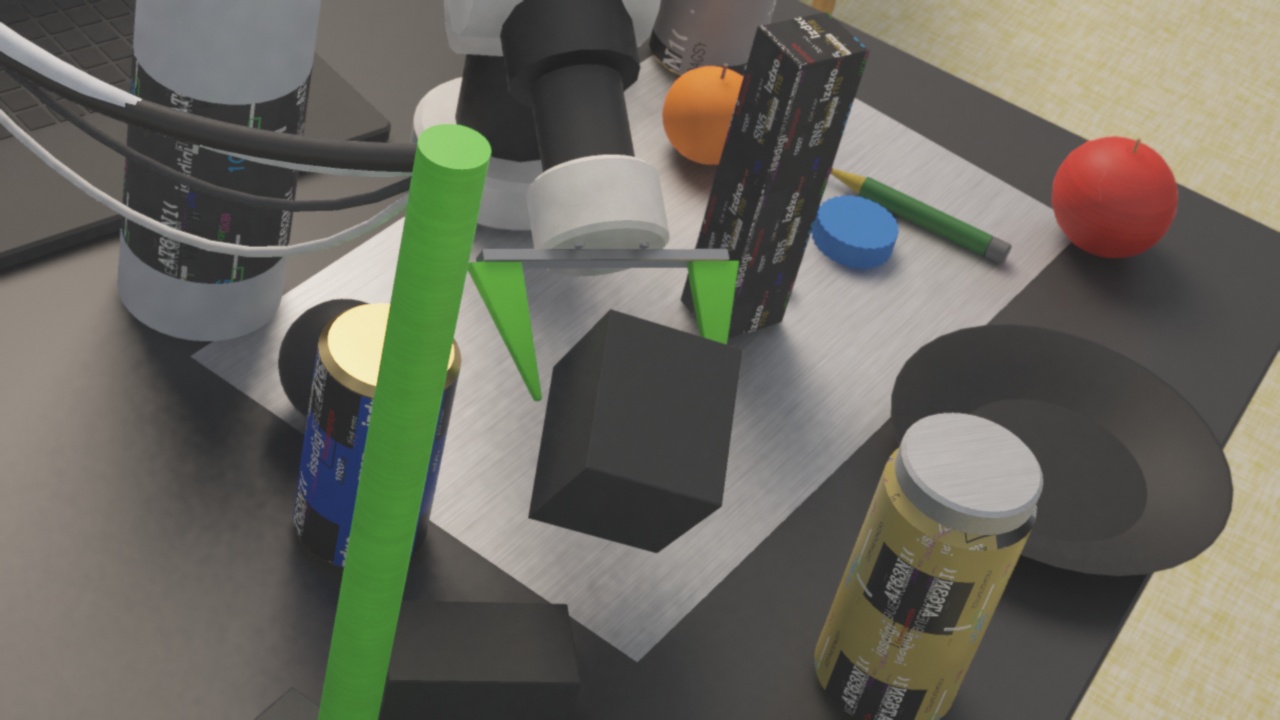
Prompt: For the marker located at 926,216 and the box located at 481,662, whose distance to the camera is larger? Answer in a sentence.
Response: The marker is more distant.

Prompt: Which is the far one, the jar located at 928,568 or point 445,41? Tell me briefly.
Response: Farther: point 445,41

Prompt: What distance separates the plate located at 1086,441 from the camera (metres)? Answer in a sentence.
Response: I'd say 1.28 metres.

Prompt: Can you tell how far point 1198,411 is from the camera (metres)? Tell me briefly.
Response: Depth: 1.33 metres.

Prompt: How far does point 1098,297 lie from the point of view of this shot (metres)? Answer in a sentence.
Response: Its depth is about 1.39 metres.

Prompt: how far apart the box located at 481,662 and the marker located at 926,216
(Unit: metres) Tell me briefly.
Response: Roughly 0.50 metres in a straight line.

